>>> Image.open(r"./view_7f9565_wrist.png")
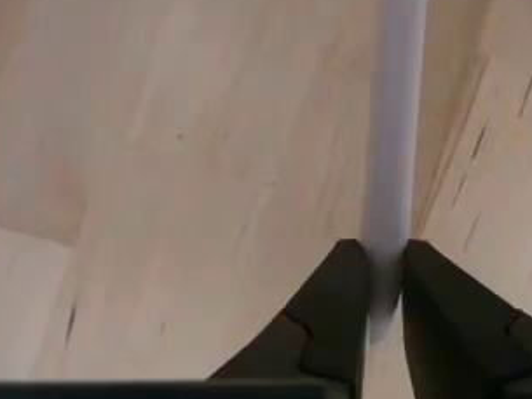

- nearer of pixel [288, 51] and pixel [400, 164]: pixel [400, 164]
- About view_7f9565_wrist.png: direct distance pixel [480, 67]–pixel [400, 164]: 8 cm
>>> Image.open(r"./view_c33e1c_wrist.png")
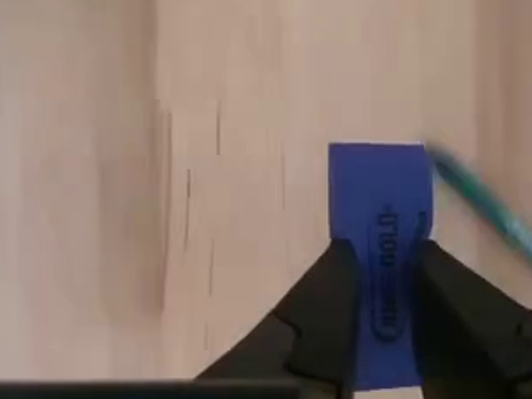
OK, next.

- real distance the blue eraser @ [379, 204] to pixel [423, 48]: 12 cm
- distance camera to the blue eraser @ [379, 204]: 10 cm
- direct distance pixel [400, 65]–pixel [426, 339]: 13 cm
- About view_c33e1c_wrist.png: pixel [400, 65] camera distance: 20 cm
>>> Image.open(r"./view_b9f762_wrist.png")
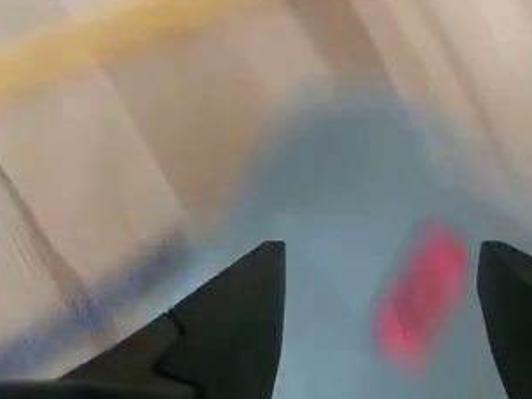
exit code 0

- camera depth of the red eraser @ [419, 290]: 22 cm
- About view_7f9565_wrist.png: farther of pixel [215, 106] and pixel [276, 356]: pixel [215, 106]
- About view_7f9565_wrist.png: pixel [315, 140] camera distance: 17 cm
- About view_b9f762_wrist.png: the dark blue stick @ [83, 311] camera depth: 22 cm
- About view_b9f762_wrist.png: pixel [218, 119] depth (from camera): 21 cm
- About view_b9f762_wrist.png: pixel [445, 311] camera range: 23 cm
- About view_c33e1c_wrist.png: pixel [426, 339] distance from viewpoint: 9 cm
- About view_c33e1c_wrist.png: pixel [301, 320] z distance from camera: 7 cm
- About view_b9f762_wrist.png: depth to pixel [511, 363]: 9 cm
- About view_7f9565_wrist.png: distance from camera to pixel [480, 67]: 17 cm
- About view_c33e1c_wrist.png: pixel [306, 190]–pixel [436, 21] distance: 8 cm
